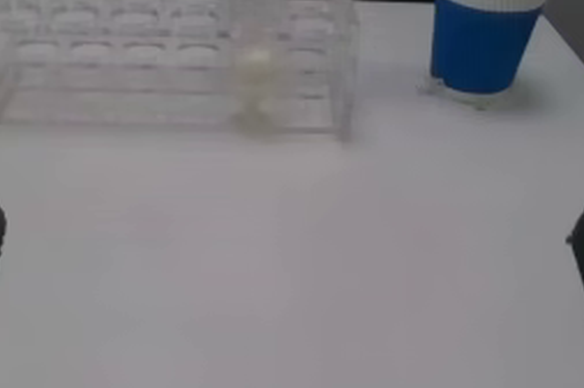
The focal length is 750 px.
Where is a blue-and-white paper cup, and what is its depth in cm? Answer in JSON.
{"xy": [490, 3], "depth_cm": 47.8}
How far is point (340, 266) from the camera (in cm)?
38.7
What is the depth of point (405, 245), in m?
0.401
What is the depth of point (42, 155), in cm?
46.1
